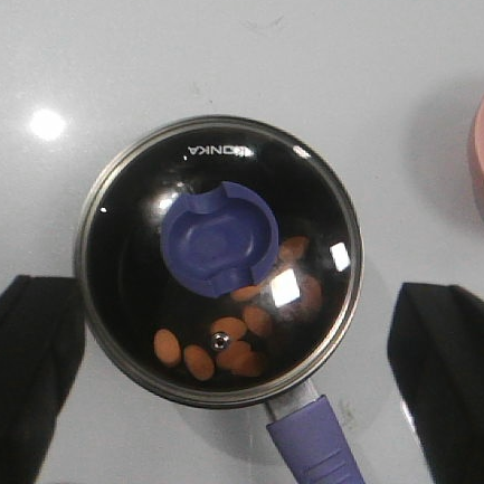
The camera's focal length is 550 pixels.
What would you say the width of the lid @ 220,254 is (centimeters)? Roughly 16.7cm
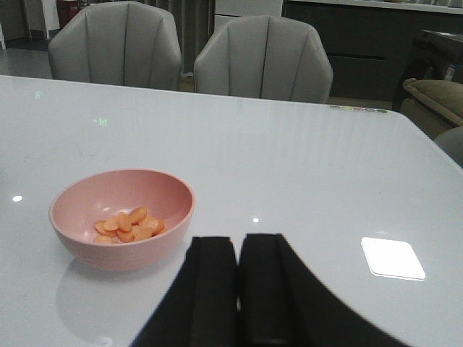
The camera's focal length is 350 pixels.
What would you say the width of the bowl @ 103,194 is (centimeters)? Roughly 12.9cm
